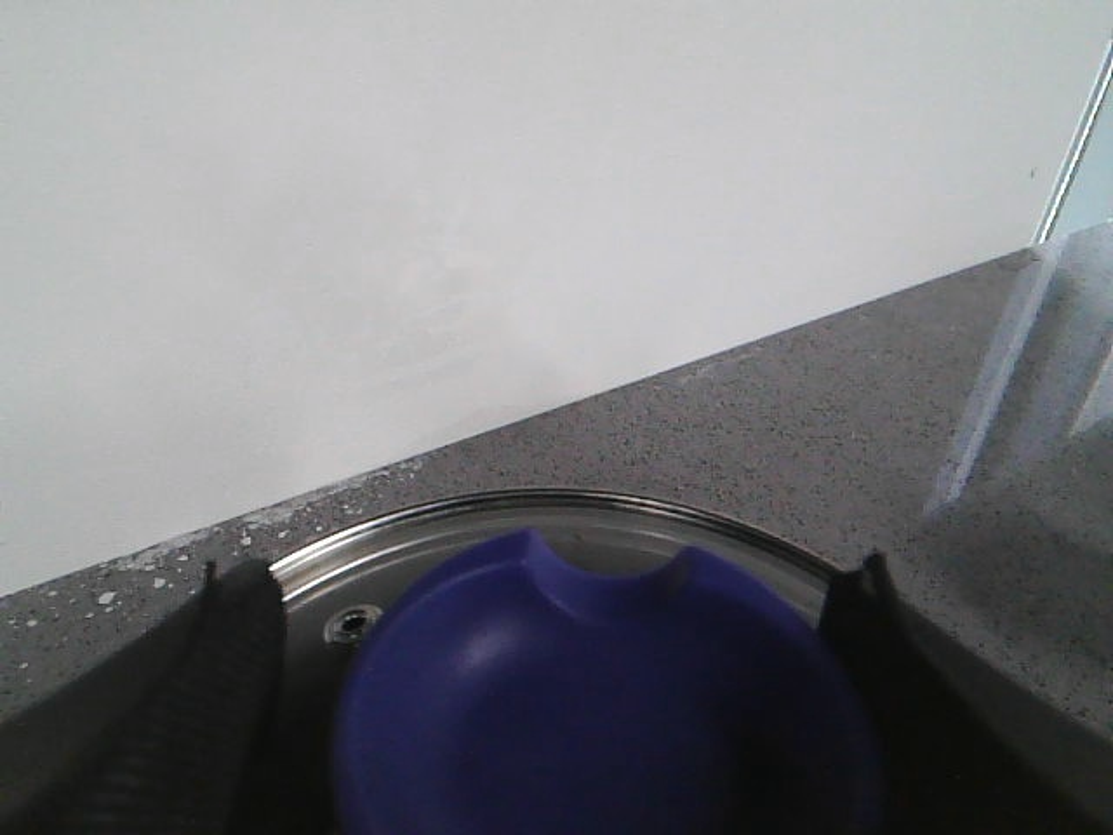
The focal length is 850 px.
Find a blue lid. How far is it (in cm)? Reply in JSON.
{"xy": [531, 694], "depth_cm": 9.3}
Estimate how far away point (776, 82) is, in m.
0.425
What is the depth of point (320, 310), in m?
0.350
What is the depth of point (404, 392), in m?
0.396
